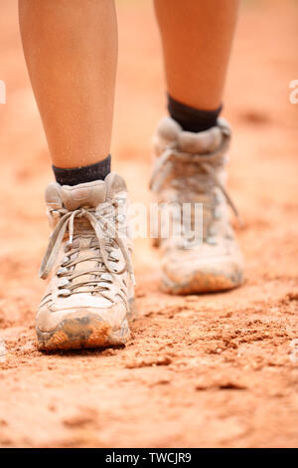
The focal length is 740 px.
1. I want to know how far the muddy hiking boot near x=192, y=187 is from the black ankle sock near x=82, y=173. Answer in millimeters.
261 mm
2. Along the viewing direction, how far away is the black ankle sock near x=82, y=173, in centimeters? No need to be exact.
84 cm
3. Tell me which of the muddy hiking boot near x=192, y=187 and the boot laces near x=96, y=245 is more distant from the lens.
The muddy hiking boot
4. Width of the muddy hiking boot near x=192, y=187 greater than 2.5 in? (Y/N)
Y
